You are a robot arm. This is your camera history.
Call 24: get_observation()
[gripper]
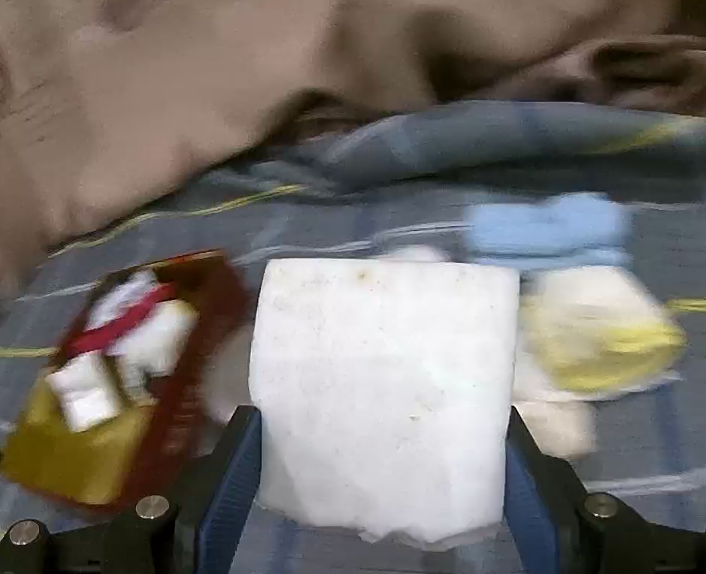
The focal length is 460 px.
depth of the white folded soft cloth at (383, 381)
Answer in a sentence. From where the picture was taken, the white folded soft cloth at (383, 381) is about 0.111 m away.
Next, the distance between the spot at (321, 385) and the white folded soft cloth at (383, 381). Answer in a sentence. Measured in 3D, the distance from the spot at (321, 385) to the white folded soft cloth at (383, 381) is 0.016 m.
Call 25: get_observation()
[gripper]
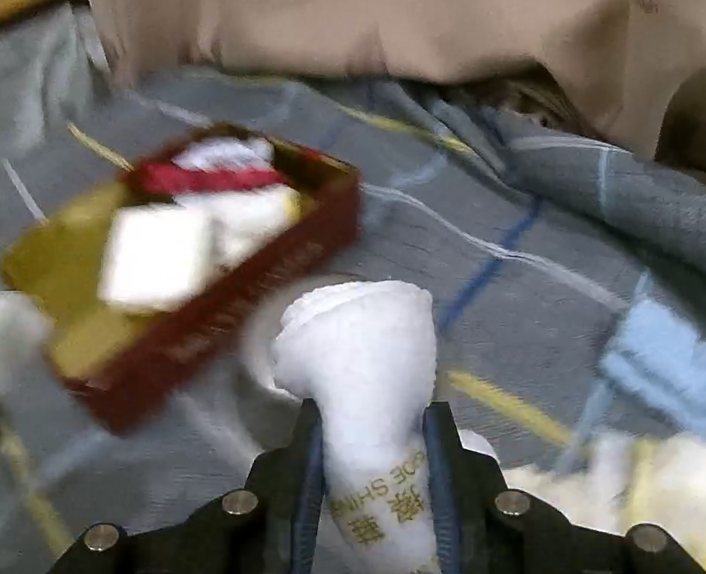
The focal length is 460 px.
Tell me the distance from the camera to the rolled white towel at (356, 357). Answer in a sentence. Measured from the camera, the rolled white towel at (356, 357) is 0.114 m away.
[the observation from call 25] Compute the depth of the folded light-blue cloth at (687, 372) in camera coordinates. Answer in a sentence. The folded light-blue cloth at (687, 372) is at a depth of 0.202 m.
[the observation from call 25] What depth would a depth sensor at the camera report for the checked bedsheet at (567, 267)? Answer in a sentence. The camera's distance to the checked bedsheet at (567, 267) comes out to 0.294 m.
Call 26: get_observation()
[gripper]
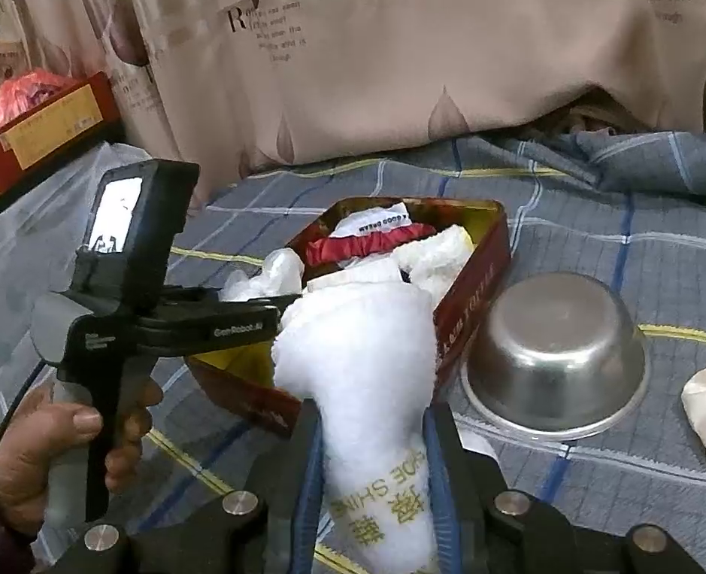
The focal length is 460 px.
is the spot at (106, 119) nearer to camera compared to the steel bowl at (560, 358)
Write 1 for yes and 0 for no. 0
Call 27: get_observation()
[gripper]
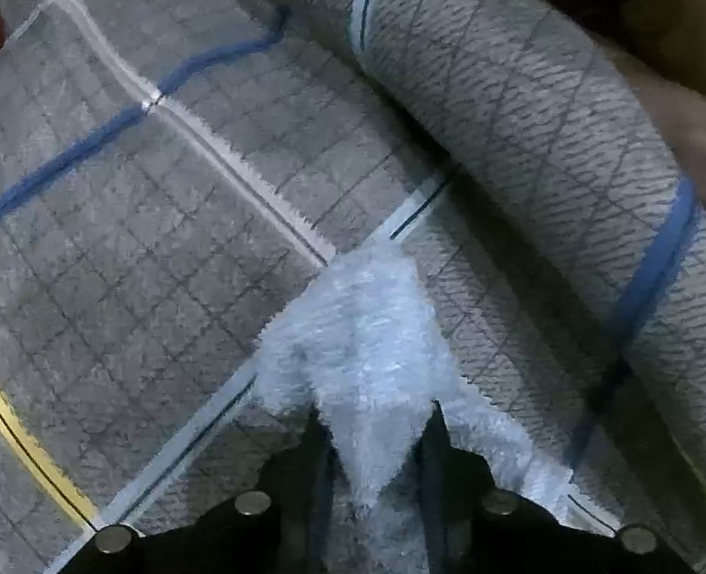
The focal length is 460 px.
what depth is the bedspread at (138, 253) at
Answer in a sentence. The camera is separated from the bedspread at (138, 253) by 0.135 m.
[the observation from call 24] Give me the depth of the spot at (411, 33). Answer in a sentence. The distance from the camera to the spot at (411, 33) is 0.299 m.
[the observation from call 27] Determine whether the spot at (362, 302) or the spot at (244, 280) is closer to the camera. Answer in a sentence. Of the spot at (362, 302) and the spot at (244, 280), the lower depth value goes to the spot at (362, 302).
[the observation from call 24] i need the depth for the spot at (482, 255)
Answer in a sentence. The spot at (482, 255) has a depth from the camera of 0.310 m.
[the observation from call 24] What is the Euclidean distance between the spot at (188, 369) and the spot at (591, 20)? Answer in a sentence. Measured in 3D, the distance from the spot at (188, 369) to the spot at (591, 20) is 0.460 m.
